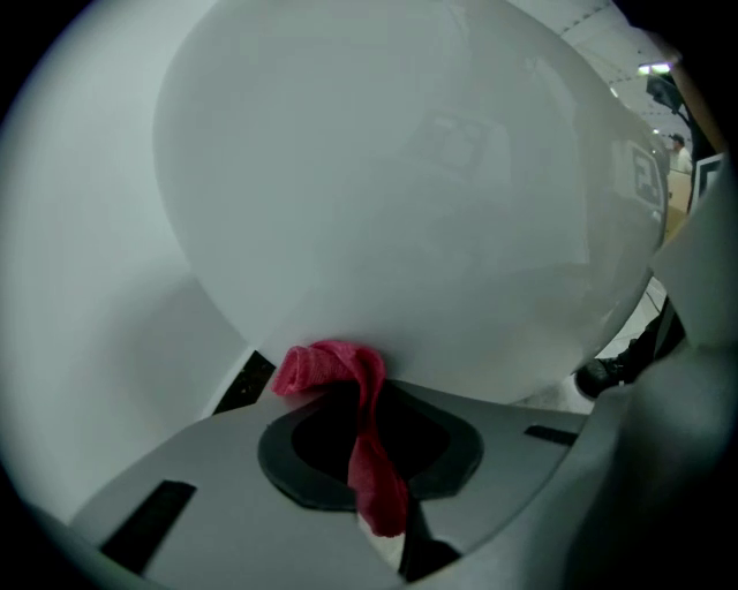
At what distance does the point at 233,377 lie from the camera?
13.02 inches
